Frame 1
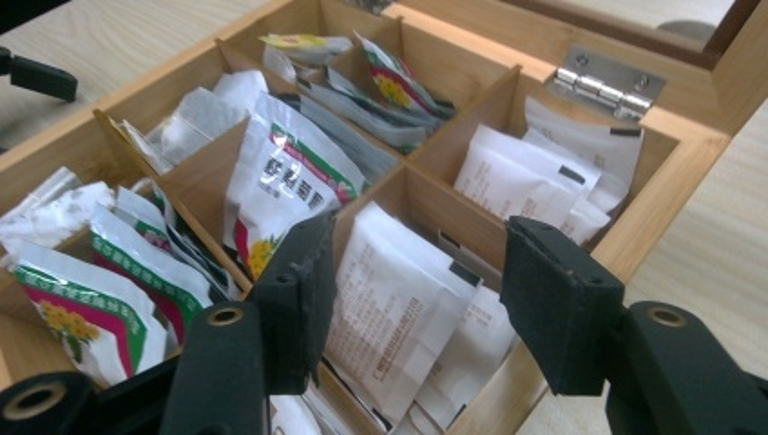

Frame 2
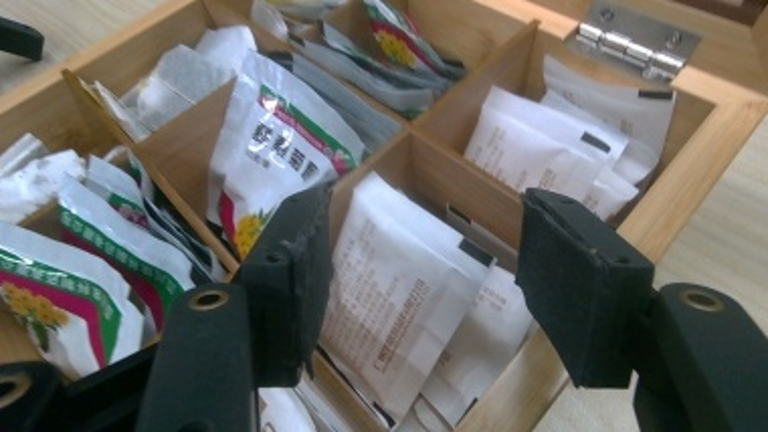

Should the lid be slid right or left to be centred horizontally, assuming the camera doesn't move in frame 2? left
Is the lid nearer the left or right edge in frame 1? right
